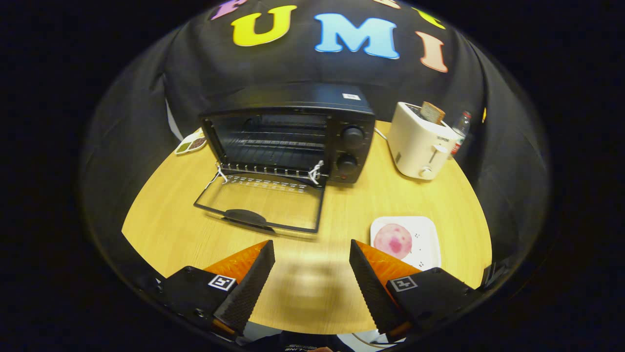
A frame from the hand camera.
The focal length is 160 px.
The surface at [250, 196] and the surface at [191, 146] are 17.8 inches apart.
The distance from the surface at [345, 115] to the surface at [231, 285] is 10.3 inches.
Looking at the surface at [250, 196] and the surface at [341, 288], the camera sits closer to the surface at [341, 288].
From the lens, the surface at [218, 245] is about 10.0 inches away.
